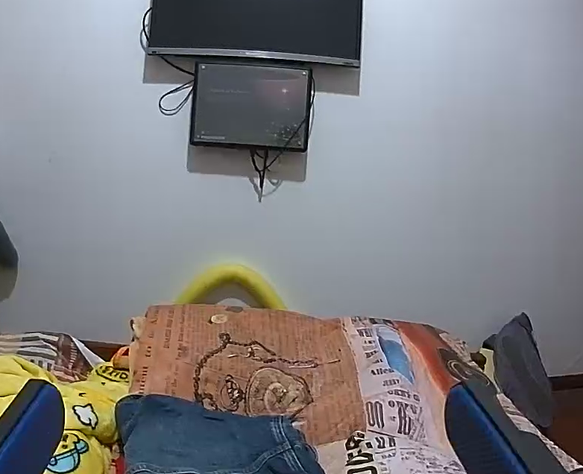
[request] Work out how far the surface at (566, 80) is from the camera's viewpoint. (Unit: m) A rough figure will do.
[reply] 1.6
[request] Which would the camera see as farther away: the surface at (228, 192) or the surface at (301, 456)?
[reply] surface at (228, 192)
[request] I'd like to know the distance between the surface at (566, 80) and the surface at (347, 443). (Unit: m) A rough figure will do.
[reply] 1.8
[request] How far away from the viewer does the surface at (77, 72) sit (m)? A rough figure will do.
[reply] 1.5
